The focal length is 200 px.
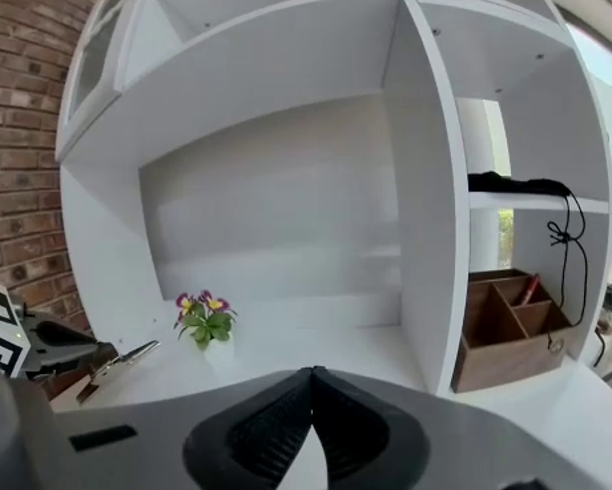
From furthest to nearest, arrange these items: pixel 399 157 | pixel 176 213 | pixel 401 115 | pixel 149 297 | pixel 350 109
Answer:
pixel 176 213 → pixel 149 297 → pixel 350 109 → pixel 399 157 → pixel 401 115

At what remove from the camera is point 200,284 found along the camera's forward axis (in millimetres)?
611

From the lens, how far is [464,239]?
5.87 inches

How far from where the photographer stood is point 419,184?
0.233 metres

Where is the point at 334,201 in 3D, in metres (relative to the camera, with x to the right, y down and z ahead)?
(0.070, -0.108, 0.494)

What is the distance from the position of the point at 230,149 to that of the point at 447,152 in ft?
1.774

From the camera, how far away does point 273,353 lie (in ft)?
1.167

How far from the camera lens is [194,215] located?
1.905ft

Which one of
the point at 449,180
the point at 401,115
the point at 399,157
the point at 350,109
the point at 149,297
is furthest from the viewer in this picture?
the point at 149,297

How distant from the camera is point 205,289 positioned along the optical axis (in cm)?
60.9

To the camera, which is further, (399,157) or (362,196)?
(362,196)

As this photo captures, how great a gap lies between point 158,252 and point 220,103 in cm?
55.1

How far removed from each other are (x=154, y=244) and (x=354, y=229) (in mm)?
677

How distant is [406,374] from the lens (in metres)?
0.244

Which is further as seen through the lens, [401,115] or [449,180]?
[401,115]

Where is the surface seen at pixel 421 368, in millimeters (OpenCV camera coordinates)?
(173, 182, 240)

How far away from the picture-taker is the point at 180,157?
1.864 feet

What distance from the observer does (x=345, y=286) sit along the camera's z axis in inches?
20.25

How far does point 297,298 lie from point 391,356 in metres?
0.231

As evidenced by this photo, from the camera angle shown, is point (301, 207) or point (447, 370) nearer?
point (447, 370)

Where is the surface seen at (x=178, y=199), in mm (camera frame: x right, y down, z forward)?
(-404, -153, 587)

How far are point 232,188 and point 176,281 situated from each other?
0.385 metres

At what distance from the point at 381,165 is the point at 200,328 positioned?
1.680 ft
